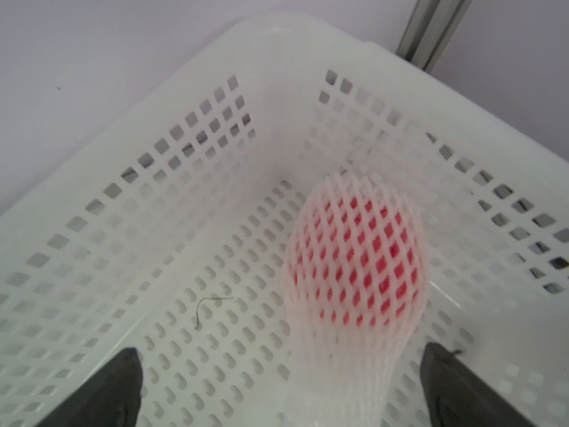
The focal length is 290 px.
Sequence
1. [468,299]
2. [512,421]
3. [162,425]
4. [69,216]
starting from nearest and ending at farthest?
[512,421], [69,216], [162,425], [468,299]

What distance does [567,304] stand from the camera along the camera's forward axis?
161 millimetres

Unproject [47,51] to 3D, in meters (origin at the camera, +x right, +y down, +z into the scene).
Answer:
(-0.127, -0.081, 0.149)

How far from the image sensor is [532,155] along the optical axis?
0.434ft

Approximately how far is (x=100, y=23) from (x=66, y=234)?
10.6 cm

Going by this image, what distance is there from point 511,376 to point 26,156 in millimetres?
333

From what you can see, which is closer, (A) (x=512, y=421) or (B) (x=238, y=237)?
(A) (x=512, y=421)

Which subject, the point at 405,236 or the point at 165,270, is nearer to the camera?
the point at 405,236

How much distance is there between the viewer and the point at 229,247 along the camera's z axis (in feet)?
0.727

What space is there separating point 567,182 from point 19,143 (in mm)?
303

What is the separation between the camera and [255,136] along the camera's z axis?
204 mm

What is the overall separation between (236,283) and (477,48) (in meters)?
0.284

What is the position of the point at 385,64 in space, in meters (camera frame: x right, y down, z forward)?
(0.052, -0.072, 0.149)

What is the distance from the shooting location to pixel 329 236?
15.3cm

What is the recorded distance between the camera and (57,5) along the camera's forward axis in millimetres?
135

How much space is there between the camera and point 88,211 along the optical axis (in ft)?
0.465

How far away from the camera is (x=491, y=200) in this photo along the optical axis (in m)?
0.150

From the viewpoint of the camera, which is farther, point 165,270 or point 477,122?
point 165,270

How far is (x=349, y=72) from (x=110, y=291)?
7.22 inches

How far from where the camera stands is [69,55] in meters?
0.156

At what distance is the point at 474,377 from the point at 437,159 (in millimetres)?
105

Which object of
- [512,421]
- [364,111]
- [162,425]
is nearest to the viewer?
[512,421]

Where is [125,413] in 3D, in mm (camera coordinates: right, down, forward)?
(-47, 55, 89)
